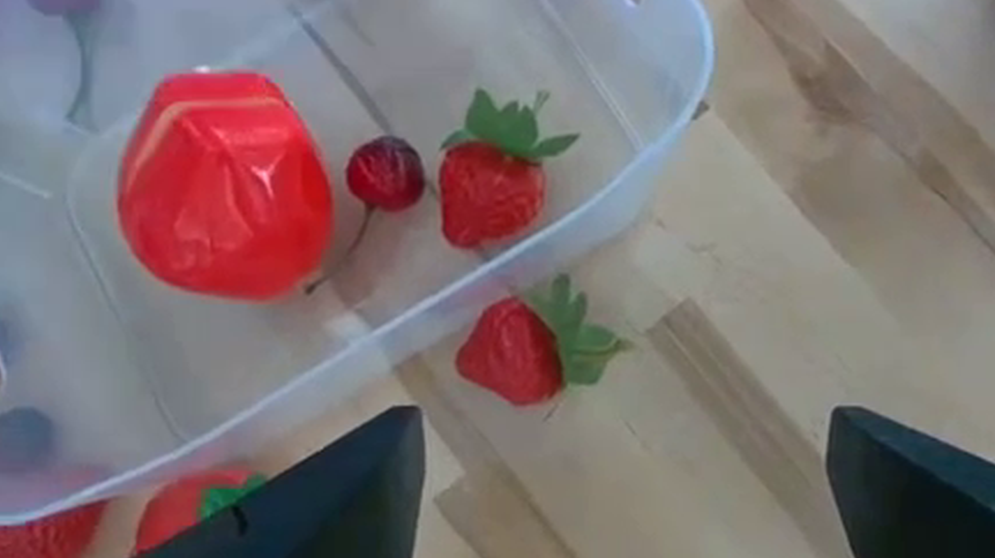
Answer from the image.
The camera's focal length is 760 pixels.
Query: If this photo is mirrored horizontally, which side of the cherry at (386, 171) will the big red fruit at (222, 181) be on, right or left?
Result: right
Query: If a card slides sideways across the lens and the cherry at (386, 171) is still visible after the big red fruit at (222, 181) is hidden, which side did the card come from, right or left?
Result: left
